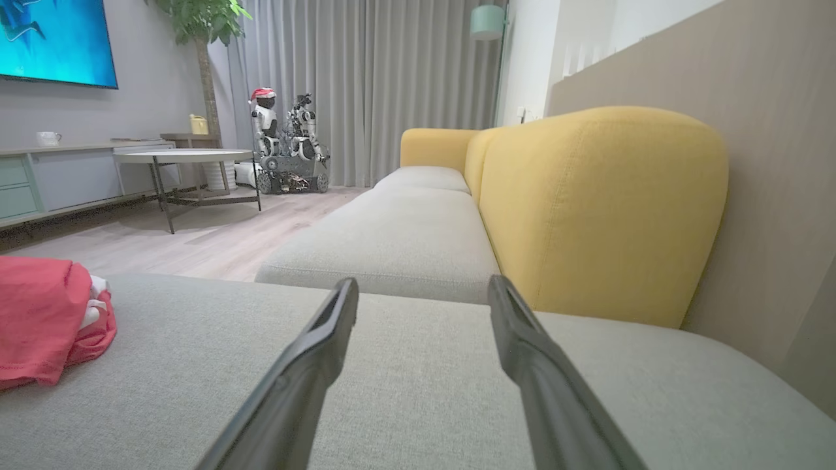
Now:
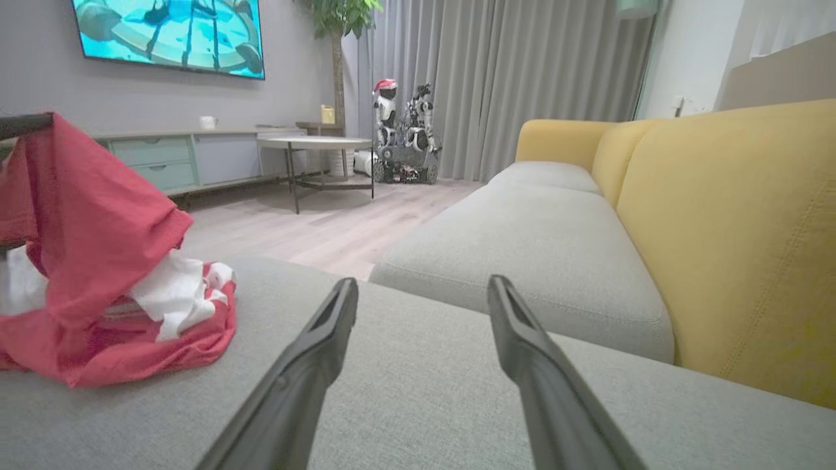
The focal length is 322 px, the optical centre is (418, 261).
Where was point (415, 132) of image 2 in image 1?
[300, 141]
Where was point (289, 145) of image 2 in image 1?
[154, 159]
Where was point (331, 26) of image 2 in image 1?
[194, 32]
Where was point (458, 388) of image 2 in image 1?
hidden
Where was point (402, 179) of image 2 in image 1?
[292, 189]
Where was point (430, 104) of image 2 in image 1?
[312, 113]
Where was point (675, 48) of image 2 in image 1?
[517, 67]
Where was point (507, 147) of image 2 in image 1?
[392, 154]
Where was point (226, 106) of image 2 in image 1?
[70, 119]
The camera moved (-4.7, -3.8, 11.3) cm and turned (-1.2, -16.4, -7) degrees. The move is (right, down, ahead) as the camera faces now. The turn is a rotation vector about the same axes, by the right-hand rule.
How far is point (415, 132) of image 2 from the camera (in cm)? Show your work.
In image 1: (300, 141)
Lens distortion: small
With the camera's turn undone = (300, 141) rotated by (1.2, 16.4, 7) degrees = (411, 132)
Parallax in x = 411 - 415 = -4 px, too small to triangulate
Estimated depth ≈ 337.8 cm
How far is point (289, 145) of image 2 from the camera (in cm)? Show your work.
In image 1: (154, 159)
Lens distortion: small
With the camera's turn undone = (154, 159) rotated by (1.2, 16.4, 7) degrees = (292, 146)
Parallax in x = 292 - 289 = 3 px, too small to triangulate
Estimated depth ≈ 198.9 cm
